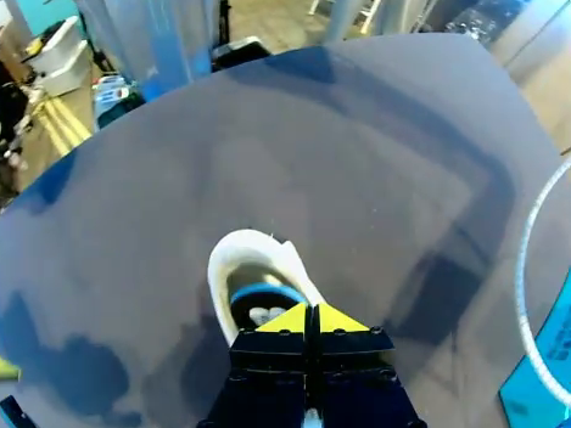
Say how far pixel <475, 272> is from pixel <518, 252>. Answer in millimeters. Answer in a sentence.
In the real scene, pixel <475, 272> and pixel <518, 252> are separated by 120 millimeters, point to point.
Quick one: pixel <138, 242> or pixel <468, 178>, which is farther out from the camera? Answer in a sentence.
Given pixel <468, 178> and pixel <138, 242>, the farther one from the lens is pixel <468, 178>.
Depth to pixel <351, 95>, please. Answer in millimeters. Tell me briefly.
The depth at pixel <351, 95> is 335 millimeters.
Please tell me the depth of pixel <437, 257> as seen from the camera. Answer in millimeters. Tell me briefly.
The camera sees pixel <437, 257> at a depth of 277 millimeters.
